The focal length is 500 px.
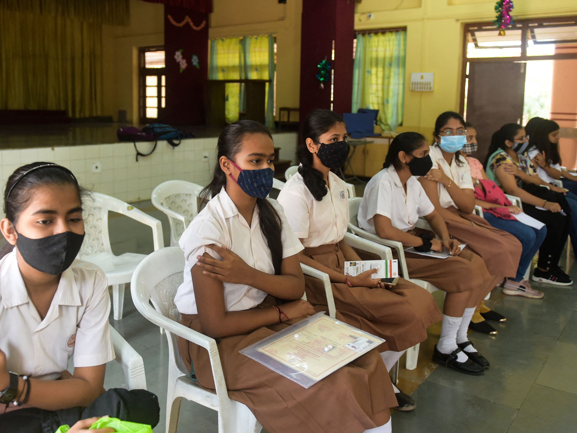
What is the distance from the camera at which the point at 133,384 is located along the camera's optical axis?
51.7 inches

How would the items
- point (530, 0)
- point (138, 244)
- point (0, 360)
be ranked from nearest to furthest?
1. point (0, 360)
2. point (138, 244)
3. point (530, 0)

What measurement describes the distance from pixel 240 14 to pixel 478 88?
191 inches

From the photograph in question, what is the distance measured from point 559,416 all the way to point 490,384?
31 cm

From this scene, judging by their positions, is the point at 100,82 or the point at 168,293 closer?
the point at 168,293

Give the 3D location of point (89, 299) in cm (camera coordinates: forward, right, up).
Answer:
(127, -50, -21)

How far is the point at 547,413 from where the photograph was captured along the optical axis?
2.11 metres

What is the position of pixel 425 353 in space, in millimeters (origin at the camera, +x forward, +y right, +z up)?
(2631, 713, -713)

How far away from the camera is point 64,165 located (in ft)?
16.6

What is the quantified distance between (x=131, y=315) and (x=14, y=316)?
181 centimetres

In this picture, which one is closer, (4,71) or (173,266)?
(173,266)

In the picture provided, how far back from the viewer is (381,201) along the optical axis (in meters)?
2.55

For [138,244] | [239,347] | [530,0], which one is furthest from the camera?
[530,0]

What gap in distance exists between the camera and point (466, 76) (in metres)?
7.73

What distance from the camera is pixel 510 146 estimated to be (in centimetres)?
391

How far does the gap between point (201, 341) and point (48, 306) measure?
0.41 m

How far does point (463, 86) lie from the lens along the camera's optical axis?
25.6ft

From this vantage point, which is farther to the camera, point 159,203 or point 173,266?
point 159,203

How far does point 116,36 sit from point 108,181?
8.37 metres

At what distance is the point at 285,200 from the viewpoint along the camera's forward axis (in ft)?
7.00

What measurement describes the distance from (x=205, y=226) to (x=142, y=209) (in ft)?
14.3

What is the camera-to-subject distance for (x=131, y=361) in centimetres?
132

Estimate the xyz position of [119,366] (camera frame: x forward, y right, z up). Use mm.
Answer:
(2314, -774, -690)
